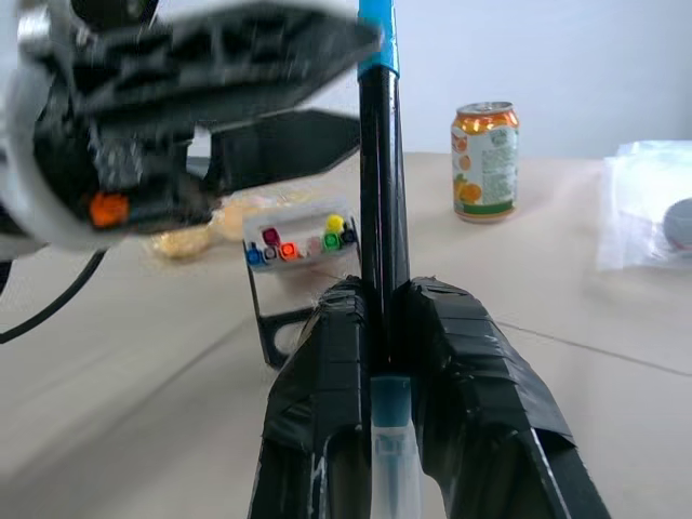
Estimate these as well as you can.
Operator: i need the depth for the black pen holder seen at column 293, row 244
Roughly is fine. Reply in plain English.
Robot: Estimated at 27 cm.
Operator: Tell me: point column 49, row 479 or point column 646, row 221, which is nearer the camera? Reply in plain English.
Robot: Point column 49, row 479 is closer to the camera.
Operator: Roughly how far is point column 453, row 307 from the black pen holder seen at column 293, row 244 in the actual scene? Roughly is fine. Reply in plain English.
Robot: Somewhere around 21 cm.
Operator: What is the direct line distance between point column 49, row 479 and point column 670, row 377? Roughly is fine. Reply in plain English.
Robot: About 34 cm.
Operator: How far is point column 453, row 307 from where the picture was taken? Roughly is fine. Reply in plain English.
Robot: Around 8 cm.
Operator: Estimate how far from the lens point column 477, row 361 is. Roughly is fine. Reply in plain English.
Robot: It's roughly 6 cm from the lens.
